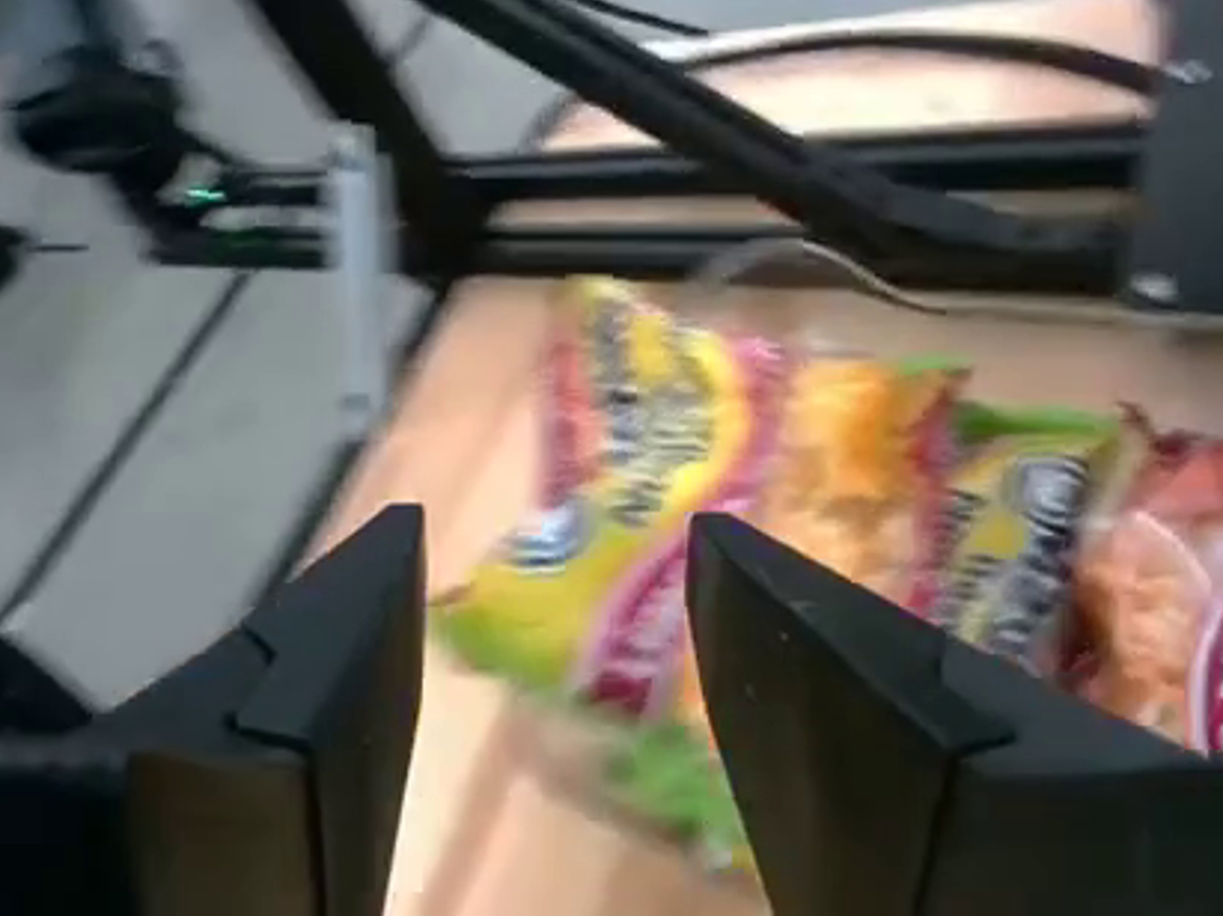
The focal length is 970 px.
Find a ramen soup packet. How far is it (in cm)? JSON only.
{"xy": [560, 620], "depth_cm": 22.2}
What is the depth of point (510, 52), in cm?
37.0
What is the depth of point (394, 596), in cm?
8.3
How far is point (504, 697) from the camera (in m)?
0.357
